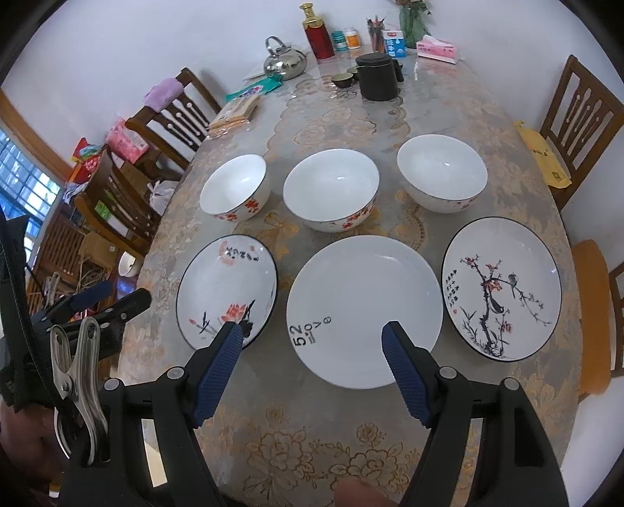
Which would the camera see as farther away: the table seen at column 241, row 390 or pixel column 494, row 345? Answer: My answer is the table seen at column 241, row 390.
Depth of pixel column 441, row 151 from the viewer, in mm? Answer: Maybe 285 millimeters.
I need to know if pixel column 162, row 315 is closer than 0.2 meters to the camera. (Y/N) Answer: N
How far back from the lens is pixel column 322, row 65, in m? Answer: 0.637 meters from the camera.
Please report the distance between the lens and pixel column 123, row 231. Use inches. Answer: It's roughly 29.4 inches from the lens.
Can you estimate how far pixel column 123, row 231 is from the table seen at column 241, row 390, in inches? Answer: approx 34.3 inches
